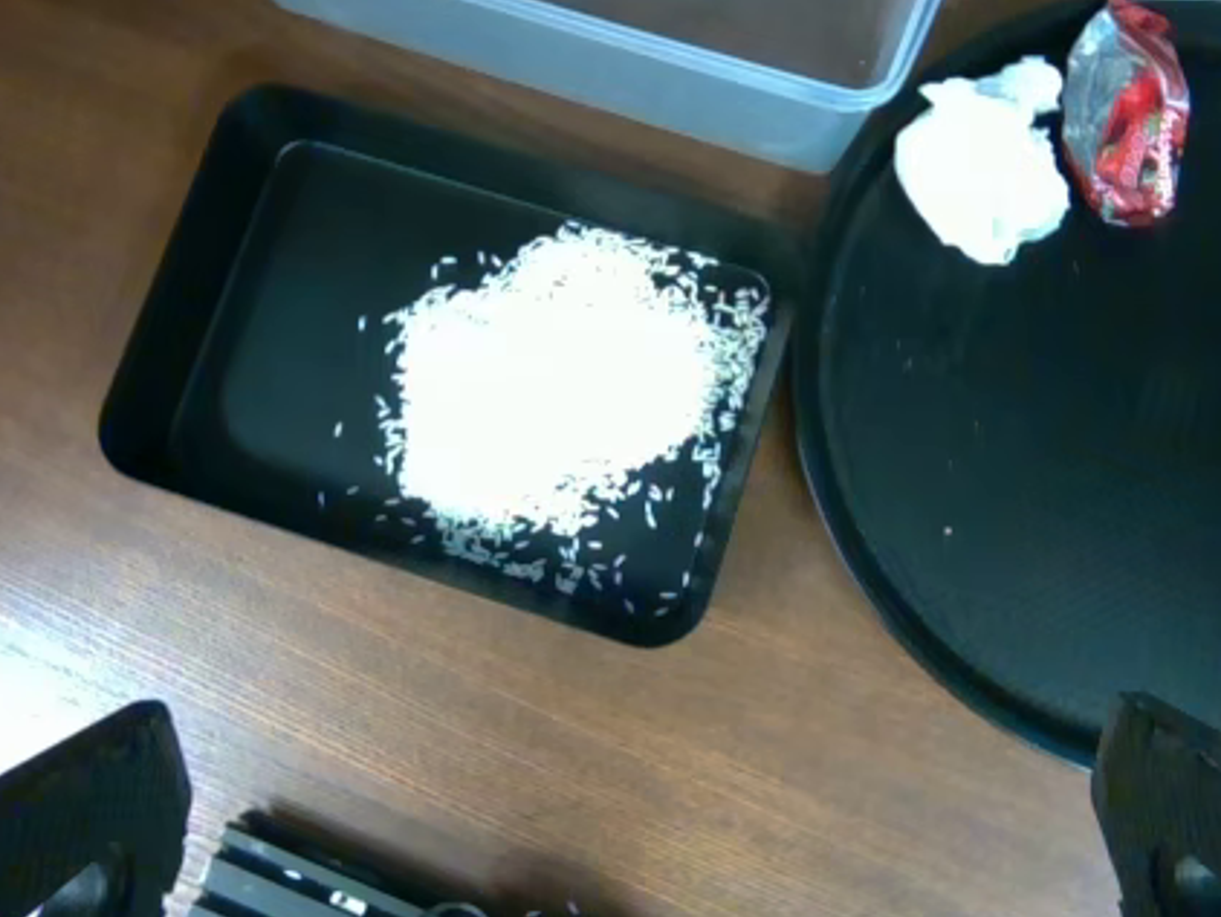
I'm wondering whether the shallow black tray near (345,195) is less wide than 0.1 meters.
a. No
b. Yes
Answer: a
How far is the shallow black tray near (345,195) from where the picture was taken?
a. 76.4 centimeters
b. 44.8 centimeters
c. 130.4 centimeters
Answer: b
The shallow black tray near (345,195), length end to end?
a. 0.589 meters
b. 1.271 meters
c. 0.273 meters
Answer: c
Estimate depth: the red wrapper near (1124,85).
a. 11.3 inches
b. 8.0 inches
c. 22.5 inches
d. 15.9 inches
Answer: d
